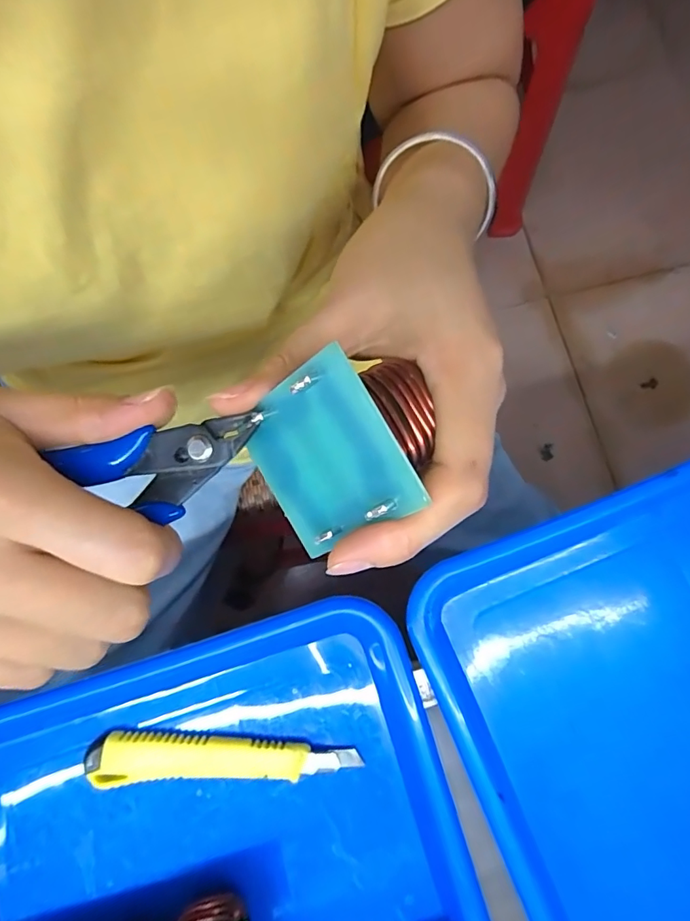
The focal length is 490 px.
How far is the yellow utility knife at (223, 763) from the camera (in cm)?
25.1
